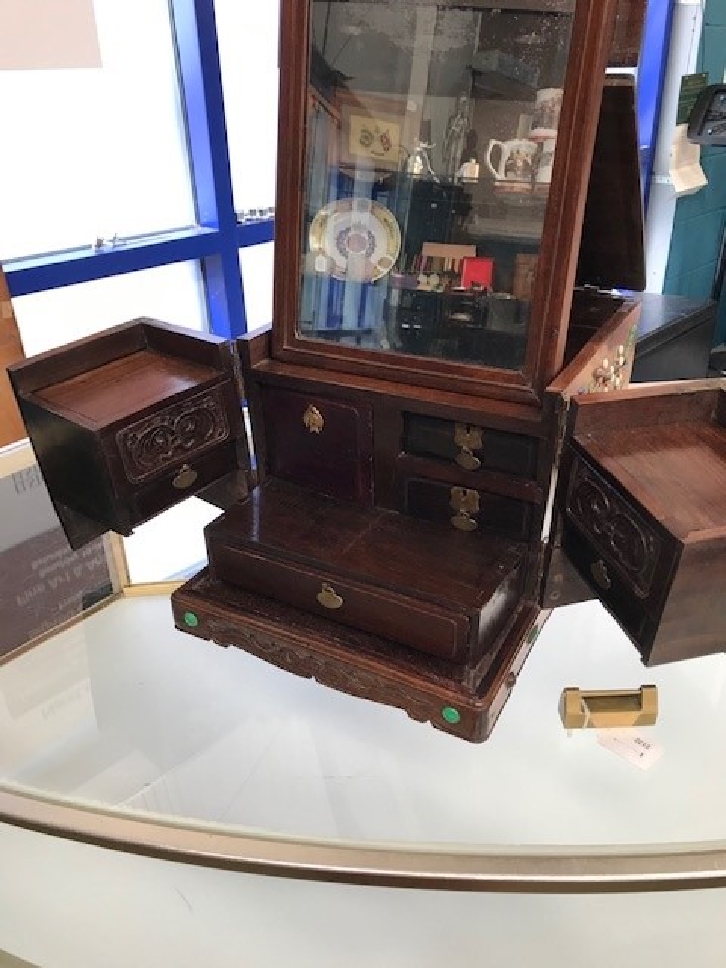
[INFO] farther from camera (the handwritten price tag at [631, 746] vs the point at [61, 115]): the point at [61, 115]
[INFO] line length the wooden base plinth at [362, 655] to the handwritten price tag at [631, 746]: 8.5 inches
[INFO] the wooden base plinth at [362, 655] depth (from camera): 32.7 inches
